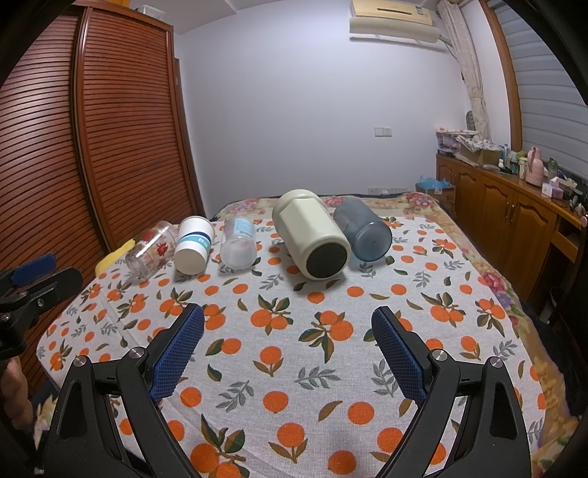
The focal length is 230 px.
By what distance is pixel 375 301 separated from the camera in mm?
246

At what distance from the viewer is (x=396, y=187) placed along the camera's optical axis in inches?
82.57

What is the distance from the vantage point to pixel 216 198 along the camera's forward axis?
2.456m

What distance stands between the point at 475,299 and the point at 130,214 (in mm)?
1160

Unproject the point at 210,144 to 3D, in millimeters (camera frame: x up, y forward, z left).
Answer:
(1056, 2146, 833)

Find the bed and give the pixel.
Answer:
(367, 324)

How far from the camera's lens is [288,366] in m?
0.185

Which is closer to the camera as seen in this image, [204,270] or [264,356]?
[264,356]

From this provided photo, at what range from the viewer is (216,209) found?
2.531 metres

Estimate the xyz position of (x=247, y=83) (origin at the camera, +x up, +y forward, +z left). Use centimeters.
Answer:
(156.6, 177.7, 40.1)

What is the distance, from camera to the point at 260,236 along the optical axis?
1.412 feet

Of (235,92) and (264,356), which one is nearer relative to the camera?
(264,356)

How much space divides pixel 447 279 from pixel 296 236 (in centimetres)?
22.0

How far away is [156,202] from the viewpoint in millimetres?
1019

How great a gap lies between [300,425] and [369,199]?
1406 mm

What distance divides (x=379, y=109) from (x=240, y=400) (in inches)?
90.63

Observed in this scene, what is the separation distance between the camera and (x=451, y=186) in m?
1.535

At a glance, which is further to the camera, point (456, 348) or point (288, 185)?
point (288, 185)
